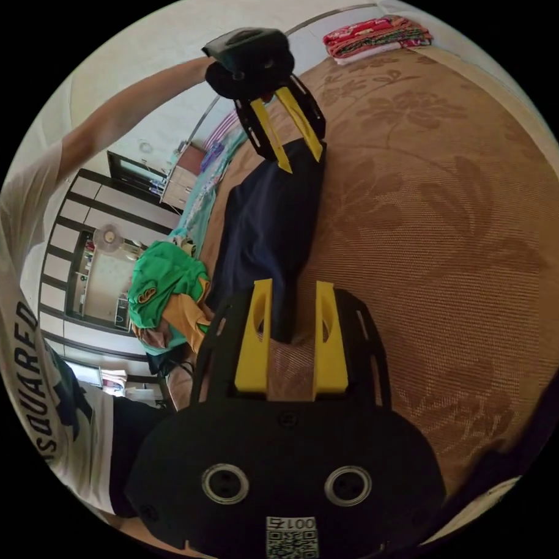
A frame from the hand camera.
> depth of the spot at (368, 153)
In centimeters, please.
21.4 centimeters.
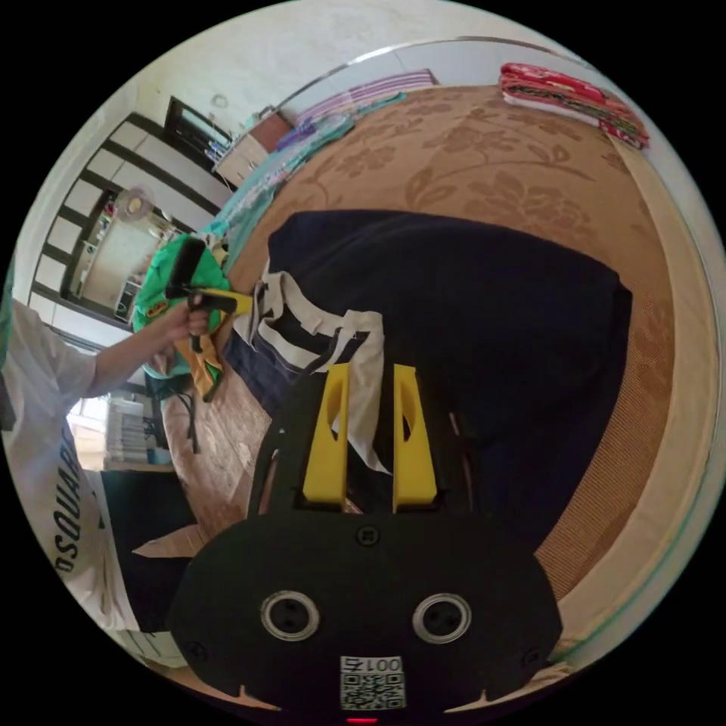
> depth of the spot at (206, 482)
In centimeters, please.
36.3 centimeters.
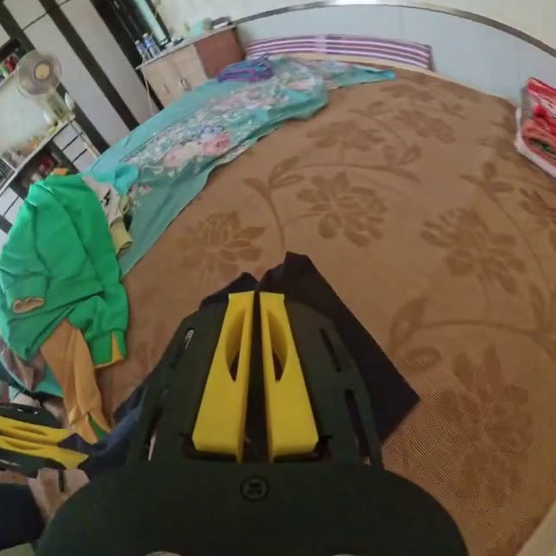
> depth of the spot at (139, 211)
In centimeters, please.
66.9 centimeters.
